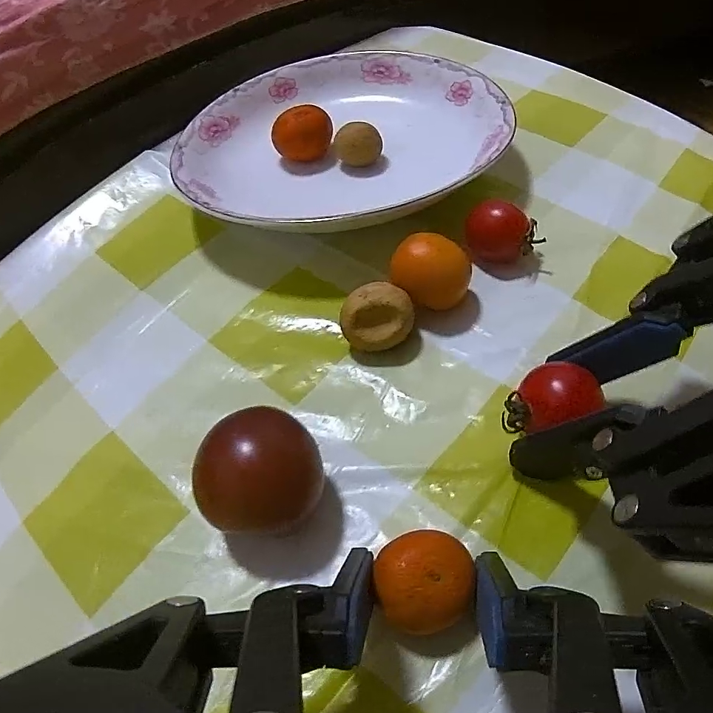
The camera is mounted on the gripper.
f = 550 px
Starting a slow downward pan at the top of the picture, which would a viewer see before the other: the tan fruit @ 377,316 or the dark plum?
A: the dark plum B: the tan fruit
B
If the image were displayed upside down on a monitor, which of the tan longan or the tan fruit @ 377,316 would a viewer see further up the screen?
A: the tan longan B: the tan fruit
B
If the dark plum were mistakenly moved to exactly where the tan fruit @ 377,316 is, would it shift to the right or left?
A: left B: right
B
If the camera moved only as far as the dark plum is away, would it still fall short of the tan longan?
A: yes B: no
A
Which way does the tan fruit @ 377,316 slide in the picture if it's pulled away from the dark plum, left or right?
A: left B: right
B
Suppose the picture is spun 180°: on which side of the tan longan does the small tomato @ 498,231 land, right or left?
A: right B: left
B
